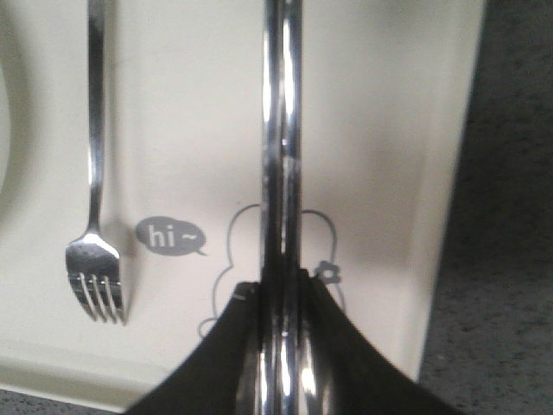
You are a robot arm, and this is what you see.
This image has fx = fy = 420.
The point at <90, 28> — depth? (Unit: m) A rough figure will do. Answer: Looks like 0.17 metres.
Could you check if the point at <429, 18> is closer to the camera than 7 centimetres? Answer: no
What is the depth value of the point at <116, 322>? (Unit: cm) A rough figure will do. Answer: That's 20 centimetres.
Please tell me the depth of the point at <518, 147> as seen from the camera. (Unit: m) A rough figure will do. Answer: I'd say 0.17 metres.
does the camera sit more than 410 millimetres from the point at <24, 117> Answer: no
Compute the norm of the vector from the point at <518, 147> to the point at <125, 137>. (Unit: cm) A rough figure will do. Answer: I get 16 centimetres.
